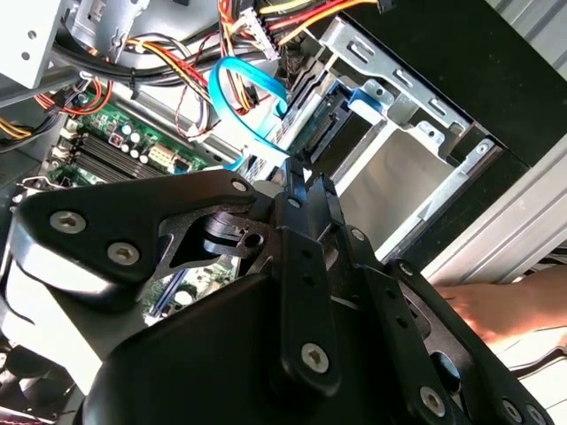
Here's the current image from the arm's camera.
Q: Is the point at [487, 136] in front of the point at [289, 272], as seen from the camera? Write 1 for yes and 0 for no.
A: 0
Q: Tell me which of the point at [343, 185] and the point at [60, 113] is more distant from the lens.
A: point at [60, 113]
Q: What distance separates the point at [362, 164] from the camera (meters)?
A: 0.190
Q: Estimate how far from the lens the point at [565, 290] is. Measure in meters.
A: 0.409
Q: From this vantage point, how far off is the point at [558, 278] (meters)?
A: 0.416
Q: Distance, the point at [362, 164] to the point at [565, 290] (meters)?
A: 0.383
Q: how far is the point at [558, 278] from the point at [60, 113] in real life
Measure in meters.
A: 0.560
